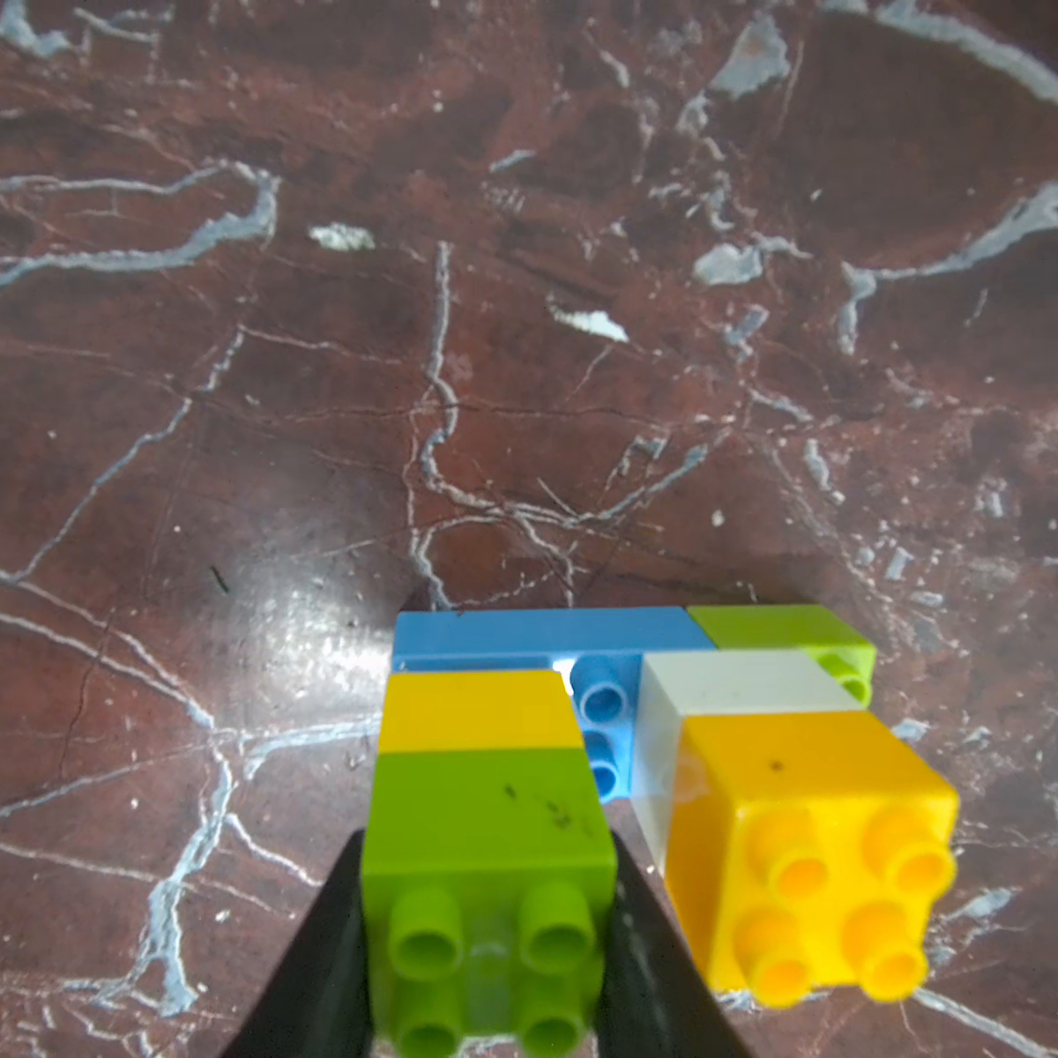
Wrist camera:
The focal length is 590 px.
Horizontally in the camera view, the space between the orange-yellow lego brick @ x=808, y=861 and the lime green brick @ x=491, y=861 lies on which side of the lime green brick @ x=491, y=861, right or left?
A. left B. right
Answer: B
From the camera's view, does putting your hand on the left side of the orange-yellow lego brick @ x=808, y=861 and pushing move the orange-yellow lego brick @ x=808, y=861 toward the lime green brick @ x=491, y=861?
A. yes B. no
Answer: B
